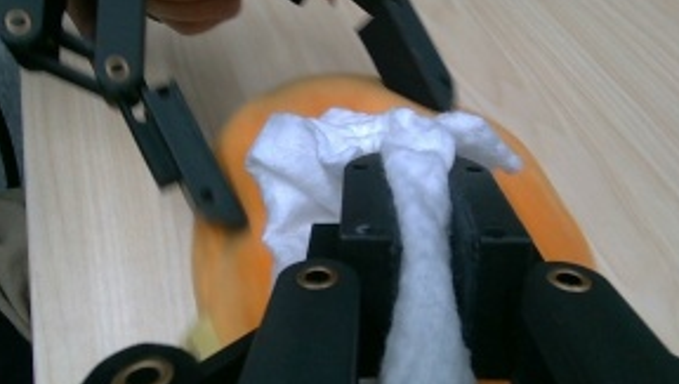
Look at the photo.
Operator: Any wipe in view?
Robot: yes
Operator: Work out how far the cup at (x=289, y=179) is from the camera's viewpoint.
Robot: can't see any cup
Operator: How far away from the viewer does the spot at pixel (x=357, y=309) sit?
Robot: 6.2 cm
